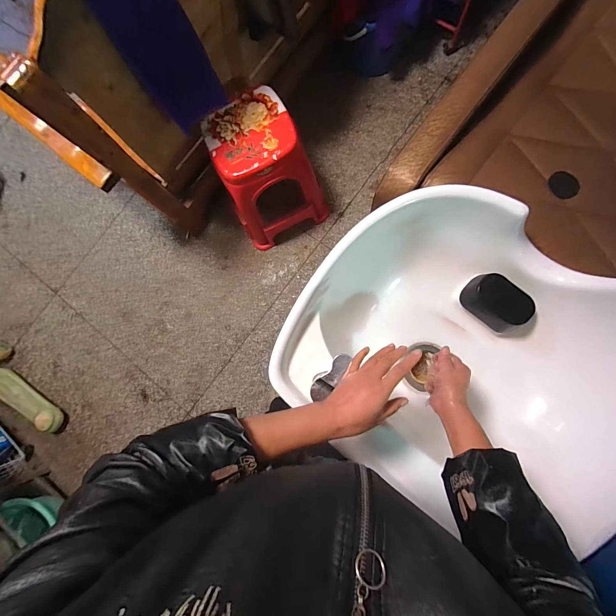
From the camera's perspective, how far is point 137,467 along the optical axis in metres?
0.268

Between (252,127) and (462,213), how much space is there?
729mm

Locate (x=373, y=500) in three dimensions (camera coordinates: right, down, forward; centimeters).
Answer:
(5.3, 15.5, 23.9)

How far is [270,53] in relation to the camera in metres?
1.130

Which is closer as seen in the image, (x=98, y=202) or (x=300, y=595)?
(x=300, y=595)

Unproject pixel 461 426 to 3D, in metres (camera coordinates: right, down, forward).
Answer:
(0.223, 0.172, 0.432)

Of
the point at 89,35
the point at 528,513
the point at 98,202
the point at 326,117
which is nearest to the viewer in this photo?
the point at 528,513

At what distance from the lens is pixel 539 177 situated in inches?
24.54

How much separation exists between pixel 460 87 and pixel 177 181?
98.4cm

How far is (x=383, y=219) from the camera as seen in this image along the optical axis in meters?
0.530

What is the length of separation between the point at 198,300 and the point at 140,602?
129.4 centimetres

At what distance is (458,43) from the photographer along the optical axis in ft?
4.471

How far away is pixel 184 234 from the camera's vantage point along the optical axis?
4.509 feet

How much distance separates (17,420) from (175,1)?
1.740 metres

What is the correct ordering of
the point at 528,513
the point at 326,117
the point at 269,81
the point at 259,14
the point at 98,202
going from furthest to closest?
the point at 98,202, the point at 326,117, the point at 269,81, the point at 259,14, the point at 528,513

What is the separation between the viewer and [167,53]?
27.90 inches

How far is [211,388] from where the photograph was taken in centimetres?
130.9

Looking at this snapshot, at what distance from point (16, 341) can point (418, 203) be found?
1902mm

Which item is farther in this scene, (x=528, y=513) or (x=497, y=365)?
(x=497, y=365)

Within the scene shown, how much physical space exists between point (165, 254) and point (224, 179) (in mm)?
624

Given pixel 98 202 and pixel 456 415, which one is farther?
pixel 98 202

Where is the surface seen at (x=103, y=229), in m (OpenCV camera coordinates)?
(-1.027, -0.396, 1.492)

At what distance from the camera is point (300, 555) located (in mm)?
200
